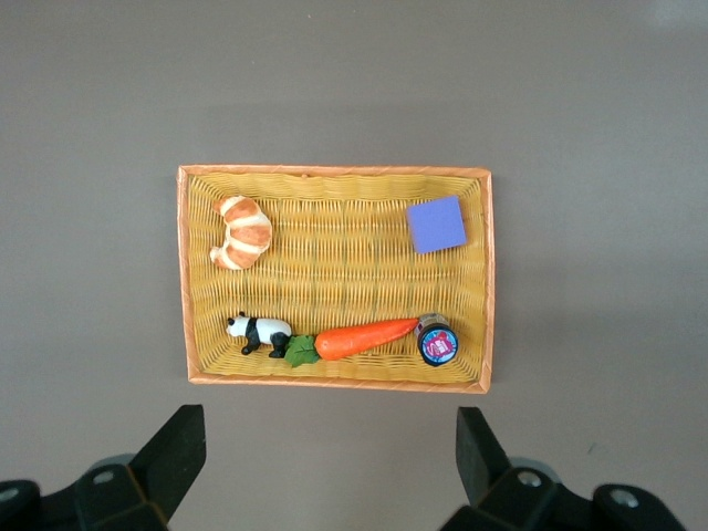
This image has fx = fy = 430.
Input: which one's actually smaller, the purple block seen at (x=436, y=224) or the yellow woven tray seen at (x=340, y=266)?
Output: the purple block
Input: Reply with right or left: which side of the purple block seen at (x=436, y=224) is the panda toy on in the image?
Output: left
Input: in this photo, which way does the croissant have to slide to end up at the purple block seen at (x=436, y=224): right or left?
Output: right
